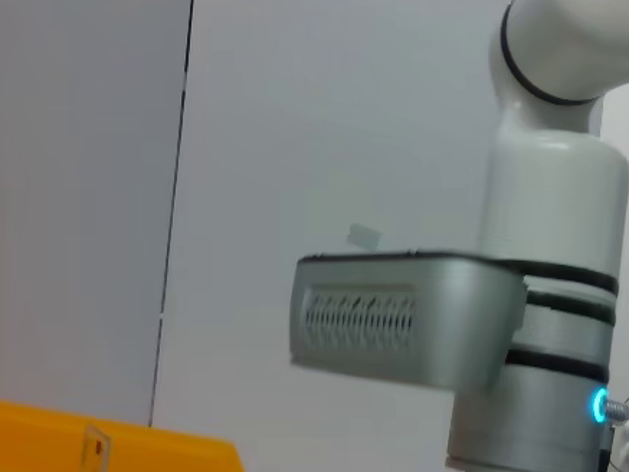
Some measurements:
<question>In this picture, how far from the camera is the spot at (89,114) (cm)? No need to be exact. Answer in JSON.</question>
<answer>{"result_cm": 73}</answer>
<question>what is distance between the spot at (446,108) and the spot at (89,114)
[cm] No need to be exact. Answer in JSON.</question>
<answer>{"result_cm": 32}</answer>
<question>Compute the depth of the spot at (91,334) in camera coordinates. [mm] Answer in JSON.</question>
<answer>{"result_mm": 759}</answer>
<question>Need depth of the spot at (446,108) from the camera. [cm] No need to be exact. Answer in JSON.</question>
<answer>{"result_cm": 81}</answer>
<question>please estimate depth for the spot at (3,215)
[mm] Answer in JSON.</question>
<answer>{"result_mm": 635}</answer>
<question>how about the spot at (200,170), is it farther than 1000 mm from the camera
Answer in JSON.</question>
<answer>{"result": false}</answer>
